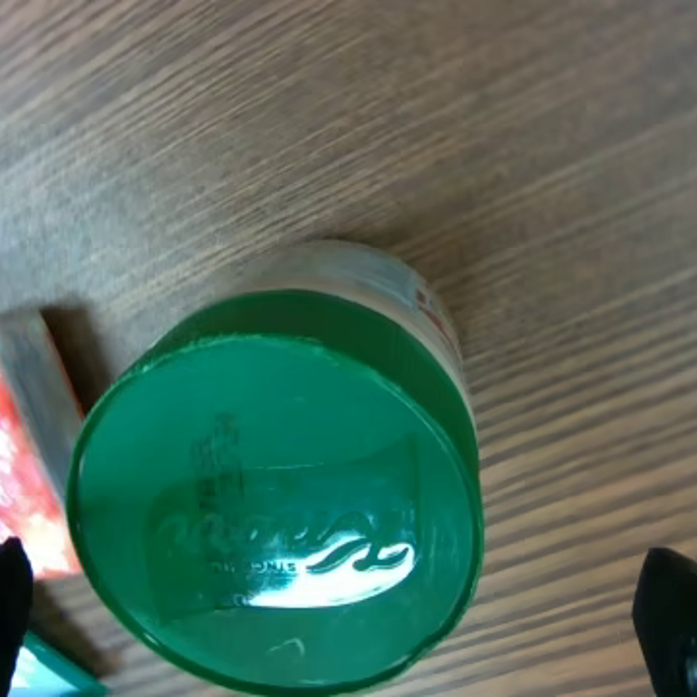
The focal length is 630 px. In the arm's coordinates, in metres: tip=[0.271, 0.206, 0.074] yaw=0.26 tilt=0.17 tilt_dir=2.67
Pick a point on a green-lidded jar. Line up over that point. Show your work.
Green-lidded jar: at (275, 486)
Spot straight below the gripper: (334, 565)
Offset right in the image ~ -0.009 m
Offset up in the image ~ 0.013 m
Image right, in the arm's axes = (cos(yaw), sin(yaw)) = (cos(0.26), sin(0.26)) = (0.966, 0.257)
Image up, in the arm's axes = (-sin(yaw), cos(yaw)) = (-0.257, 0.966)
Move = offset right * image right + offset up * image up = -0.009 * (0.966, 0.257) + 0.013 * (-0.257, 0.966) = (-0.012, 0.010) m
Goal = tip + move = (0.271, 0.206) + (-0.012, 0.010) = (0.259, 0.216) m
Length of the move = sqrt((-0.012)**2 + 0.010**2) = 0.016 m
Lined up before moving (within 0.02 m)? 0.016 < 0.02, so yes
